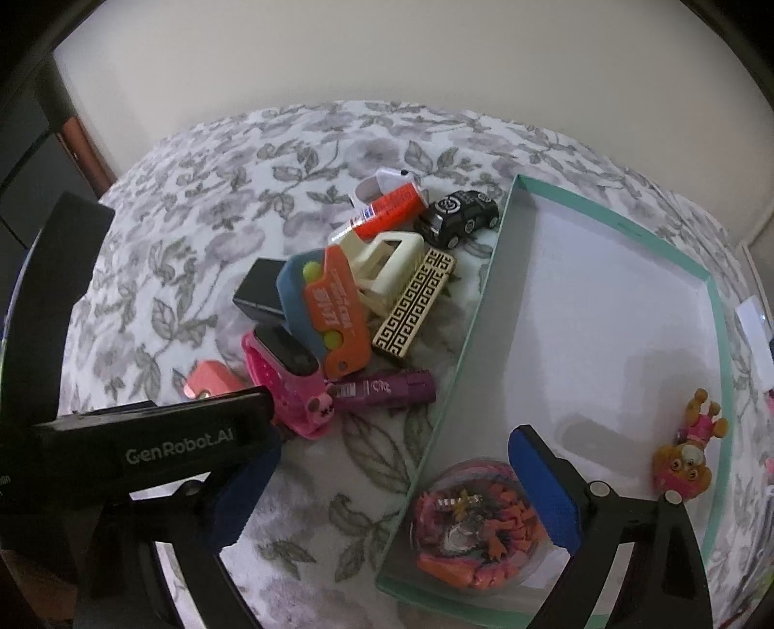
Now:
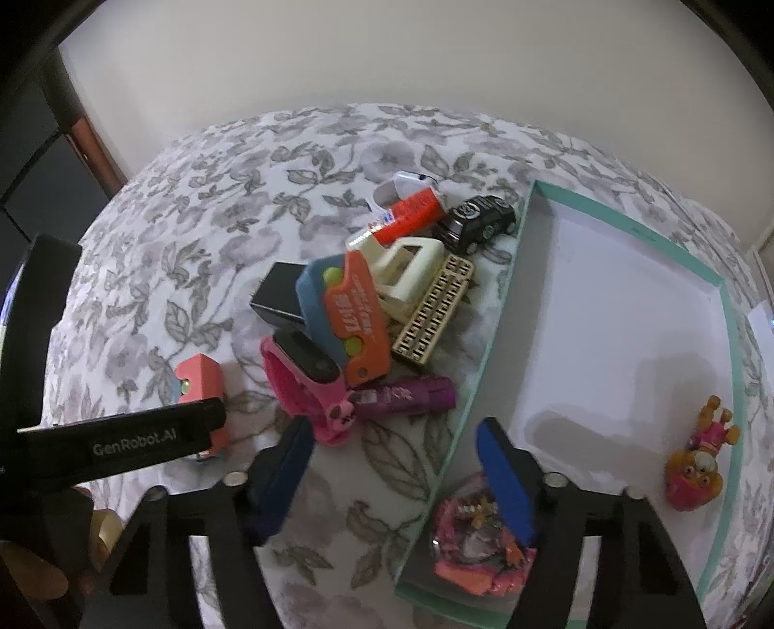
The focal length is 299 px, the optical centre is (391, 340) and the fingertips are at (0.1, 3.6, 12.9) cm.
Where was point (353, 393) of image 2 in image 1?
[332, 386]
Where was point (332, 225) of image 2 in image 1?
[315, 221]
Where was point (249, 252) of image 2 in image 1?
[234, 249]
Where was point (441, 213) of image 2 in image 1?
[422, 208]
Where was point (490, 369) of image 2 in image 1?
[469, 362]
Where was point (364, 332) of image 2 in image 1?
[343, 325]
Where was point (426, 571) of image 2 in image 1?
[408, 564]
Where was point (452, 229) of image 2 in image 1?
[433, 223]
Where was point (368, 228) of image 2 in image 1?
[350, 223]
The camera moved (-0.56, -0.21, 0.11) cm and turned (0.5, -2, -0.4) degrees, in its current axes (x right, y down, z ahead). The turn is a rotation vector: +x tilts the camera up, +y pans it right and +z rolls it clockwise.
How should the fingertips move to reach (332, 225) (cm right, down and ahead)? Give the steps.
Match in image 1: (315, 221)
Lens distortion: small
With the camera's turn undone = (315, 221) rotated by (-0.5, 2, 0.4) degrees = (327, 224)
Disparity in x = 327 - 332 = -5 px, too small to triangulate
Depth ~ 23.6 cm
Right of the camera ~ -5.1 cm
Down from the camera ~ -9.8 cm
From the fingertips = (right, down, depth) - fingertips = (-5.1, -9.8, 23.6) - (0.1, 3.6, 12.9) = (-5.2, -13.4, 10.7) cm
Between the fingers? no
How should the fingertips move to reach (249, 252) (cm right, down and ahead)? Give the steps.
Match in image 1: (234, 249)
Lens distortion: too large to triangulate
Depth ~ 23.5 cm
Right of the camera ~ -12.6 cm
Down from the camera ~ -7.9 cm
From the fingertips = (right, down, depth) - fingertips = (-12.6, -7.9, 23.5) - (0.1, 3.6, 12.9) = (-12.7, -11.5, 10.6) cm
Between the fingers? no
